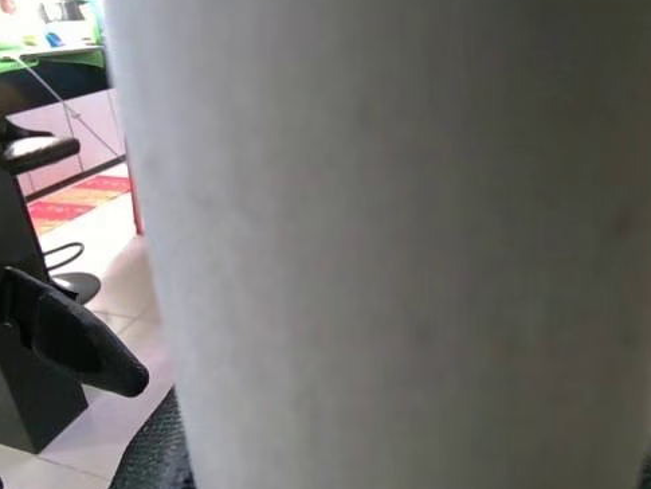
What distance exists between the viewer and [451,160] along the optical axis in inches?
1.79

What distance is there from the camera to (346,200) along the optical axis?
48 millimetres

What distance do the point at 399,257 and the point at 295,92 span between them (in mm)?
17

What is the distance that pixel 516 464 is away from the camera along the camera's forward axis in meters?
0.06

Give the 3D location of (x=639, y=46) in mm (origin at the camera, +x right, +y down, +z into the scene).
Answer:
(25, -16, 43)

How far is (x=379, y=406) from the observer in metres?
0.05

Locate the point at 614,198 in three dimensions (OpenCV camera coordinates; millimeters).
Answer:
(25, -4, 47)

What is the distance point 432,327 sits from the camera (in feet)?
0.17

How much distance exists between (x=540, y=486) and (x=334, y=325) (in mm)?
28

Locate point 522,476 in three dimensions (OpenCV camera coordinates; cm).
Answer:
(2.0, 2.4, 5.6)

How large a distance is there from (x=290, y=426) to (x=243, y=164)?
0.03 m

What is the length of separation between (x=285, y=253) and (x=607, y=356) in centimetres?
3.3

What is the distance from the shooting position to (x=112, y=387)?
0.738ft

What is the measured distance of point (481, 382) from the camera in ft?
0.17

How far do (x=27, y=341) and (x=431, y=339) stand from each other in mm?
234

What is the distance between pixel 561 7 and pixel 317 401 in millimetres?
41

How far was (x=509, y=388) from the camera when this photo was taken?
2.07 inches

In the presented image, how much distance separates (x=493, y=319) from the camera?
5.0 cm
